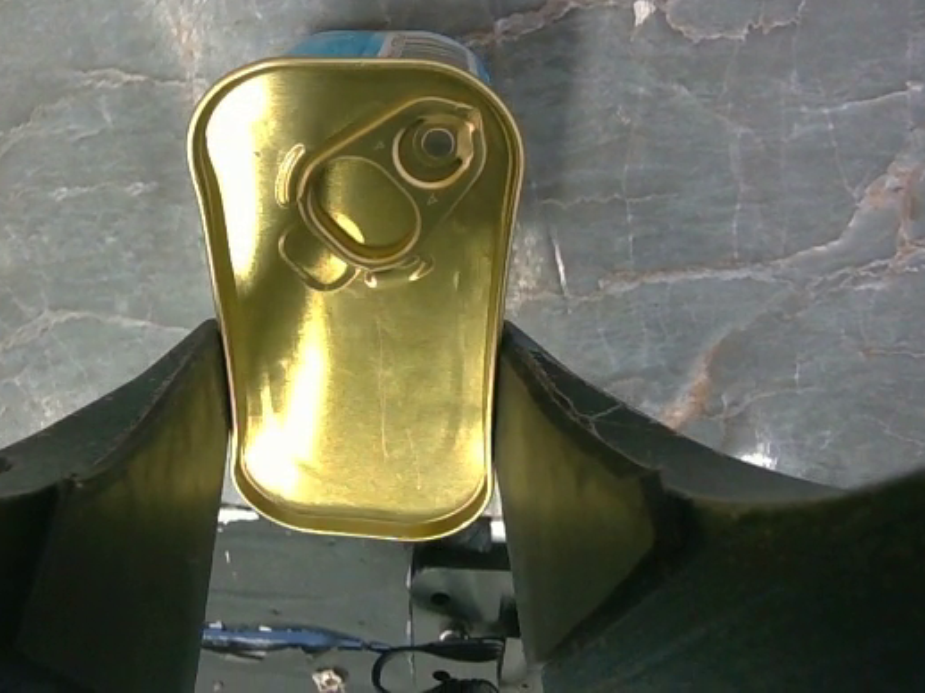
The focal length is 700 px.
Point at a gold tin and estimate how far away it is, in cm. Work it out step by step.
Location: (359, 179)
Edges: (216, 299), (502, 299)
Apparent size = 502 - 216 = 286 px
Physical size ≈ 5.2 cm
Depth = focal length * physical size / apparent size = 700 * 5.2 / 286 = 12.7 cm
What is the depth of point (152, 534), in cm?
8.6
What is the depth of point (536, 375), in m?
0.113
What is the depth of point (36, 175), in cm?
18.5
